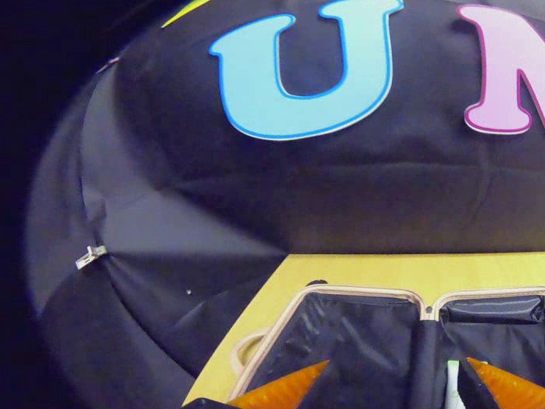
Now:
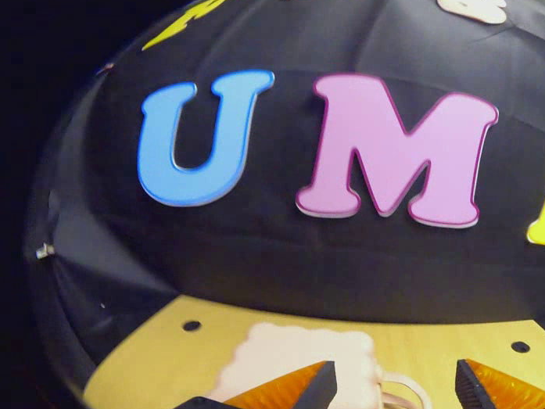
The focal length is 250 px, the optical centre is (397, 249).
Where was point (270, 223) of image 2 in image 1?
[433, 146]
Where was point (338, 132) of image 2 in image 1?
[499, 54]
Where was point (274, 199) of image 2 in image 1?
[437, 120]
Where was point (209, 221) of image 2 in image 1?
[344, 152]
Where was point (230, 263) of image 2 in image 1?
[378, 197]
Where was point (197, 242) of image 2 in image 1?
[333, 180]
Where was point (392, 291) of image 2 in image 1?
out of view
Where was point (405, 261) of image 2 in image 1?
out of view
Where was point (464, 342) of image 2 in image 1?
out of view
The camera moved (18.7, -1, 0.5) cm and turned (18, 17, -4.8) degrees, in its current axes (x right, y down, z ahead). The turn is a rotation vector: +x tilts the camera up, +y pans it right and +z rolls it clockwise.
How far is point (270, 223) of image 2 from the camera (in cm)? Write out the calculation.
In image 1: (433, 146)
Lens distortion: too large to triangulate
Depth ≈ 42.6 cm
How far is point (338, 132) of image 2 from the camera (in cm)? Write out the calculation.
In image 1: (499, 54)
Lens distortion: too large to triangulate
Depth ≈ 37.2 cm
